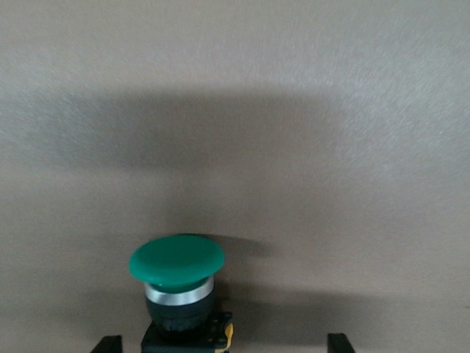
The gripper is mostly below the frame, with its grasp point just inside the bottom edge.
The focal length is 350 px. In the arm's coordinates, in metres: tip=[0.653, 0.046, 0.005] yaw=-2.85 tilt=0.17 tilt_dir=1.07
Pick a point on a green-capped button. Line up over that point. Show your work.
Green-capped button: at (174, 263)
Going straight down, the gripper lands at: (225, 341)
Error right in the image: about -0.014 m
Error up in the image: about 0.046 m
Image right, in the arm's axes = (cos(yaw), sin(yaw)) = (cos(-2.85), sin(-2.85)) = (-0.958, -0.287)
Image up, in the arm's axes = (-sin(yaw), cos(yaw)) = (0.287, -0.958)
Move = error right * image right + error up * image up = -0.014 * (-0.958, -0.287) + 0.046 * (0.287, -0.958) = (0.027, -0.040) m
New position = tip + move = (0.653, 0.046) + (0.027, -0.040) = (0.680, 0.006) m
Distance to move = sqrt(0.027^2 + (-0.040)^2) = 0.048 m
Lined up before the move (within 0.02 m)? 0.048 >= 0.02, so no
